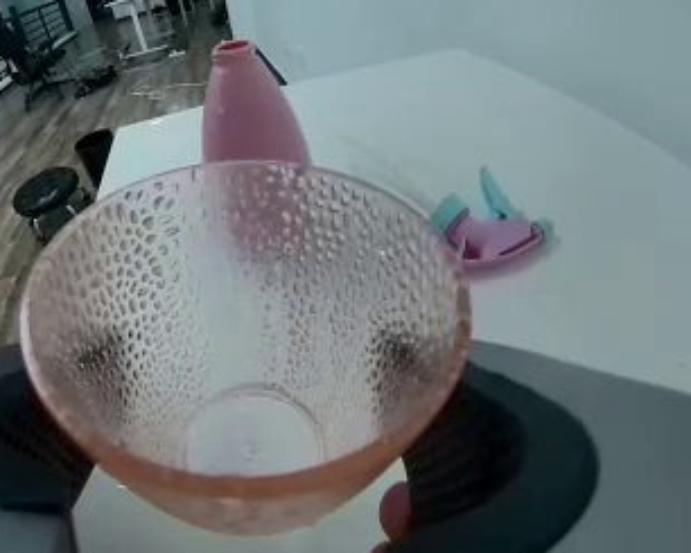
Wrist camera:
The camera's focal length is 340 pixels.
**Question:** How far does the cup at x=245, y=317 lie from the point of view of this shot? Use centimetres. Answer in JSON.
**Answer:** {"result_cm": 10.7}

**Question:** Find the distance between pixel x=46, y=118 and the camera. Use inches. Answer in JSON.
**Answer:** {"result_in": 85.3}

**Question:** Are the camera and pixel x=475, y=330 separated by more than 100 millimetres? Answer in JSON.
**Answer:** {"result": true}

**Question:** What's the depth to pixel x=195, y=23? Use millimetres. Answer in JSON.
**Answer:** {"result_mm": 3996}

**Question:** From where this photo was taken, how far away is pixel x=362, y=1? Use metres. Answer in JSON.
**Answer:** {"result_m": 0.846}

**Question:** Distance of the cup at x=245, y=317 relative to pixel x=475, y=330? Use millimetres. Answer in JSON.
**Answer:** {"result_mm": 166}

